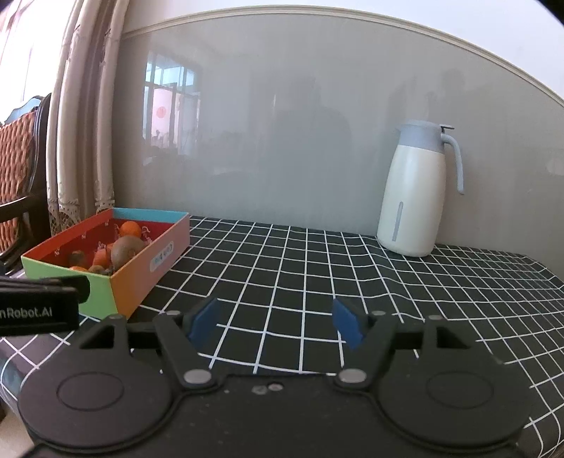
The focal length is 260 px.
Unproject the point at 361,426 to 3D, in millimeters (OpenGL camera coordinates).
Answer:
(17, -36, -40)

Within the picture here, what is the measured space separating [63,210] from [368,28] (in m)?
0.886

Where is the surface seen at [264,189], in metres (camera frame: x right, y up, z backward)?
(-0.029, 0.119, -0.601)

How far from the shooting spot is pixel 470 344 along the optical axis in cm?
6.3

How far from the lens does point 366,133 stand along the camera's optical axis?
0.530 meters

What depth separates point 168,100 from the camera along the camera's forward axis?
22.16 inches

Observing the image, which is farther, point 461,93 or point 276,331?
point 461,93

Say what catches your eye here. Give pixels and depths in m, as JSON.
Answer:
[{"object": "jug", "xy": [414, 197], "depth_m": 0.435}]

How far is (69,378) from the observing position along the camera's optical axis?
0.043 metres

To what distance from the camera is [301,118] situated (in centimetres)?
54.1

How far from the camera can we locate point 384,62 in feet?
1.534

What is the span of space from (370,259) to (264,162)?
0.319 m

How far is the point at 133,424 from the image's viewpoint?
0.120ft

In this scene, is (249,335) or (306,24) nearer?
(249,335)

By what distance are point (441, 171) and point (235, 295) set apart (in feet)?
1.392

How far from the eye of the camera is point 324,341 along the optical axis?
0.250 metres

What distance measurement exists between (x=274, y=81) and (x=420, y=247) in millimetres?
474

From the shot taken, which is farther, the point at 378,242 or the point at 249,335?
the point at 378,242
